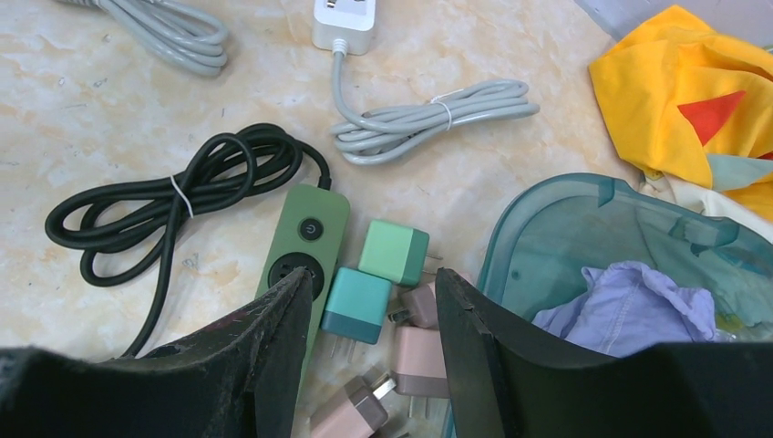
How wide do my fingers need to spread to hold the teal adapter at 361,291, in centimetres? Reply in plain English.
The real-world width of the teal adapter at 361,291 is close to 4.0 cm.
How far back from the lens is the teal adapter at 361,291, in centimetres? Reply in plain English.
The distance from the camera to the teal adapter at 361,291 is 27.3 cm.
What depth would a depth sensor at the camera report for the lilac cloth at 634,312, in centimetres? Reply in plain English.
From the lens, the lilac cloth at 634,312 is about 27.0 cm away.
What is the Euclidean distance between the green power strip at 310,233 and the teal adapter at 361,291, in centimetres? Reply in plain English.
In the real scene, the green power strip at 310,233 and the teal adapter at 361,291 are separated by 5.3 cm, point to point.
